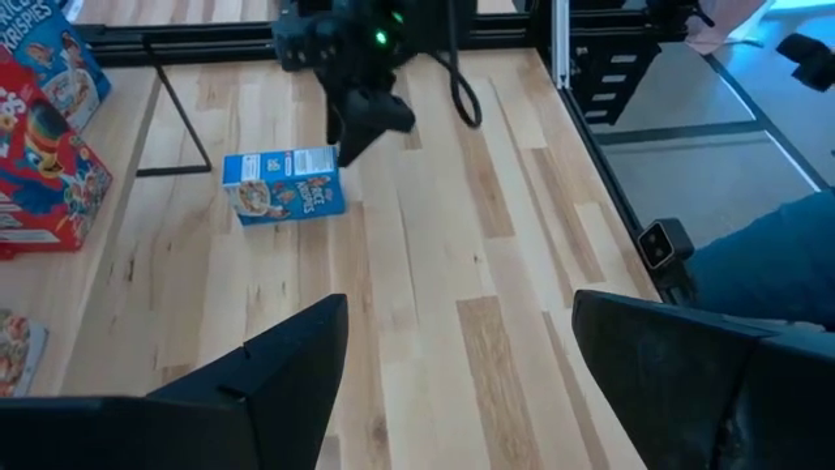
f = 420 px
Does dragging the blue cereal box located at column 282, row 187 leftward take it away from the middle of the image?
yes
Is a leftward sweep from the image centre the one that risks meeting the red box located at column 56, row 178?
yes
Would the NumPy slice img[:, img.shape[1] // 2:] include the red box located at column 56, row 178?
no
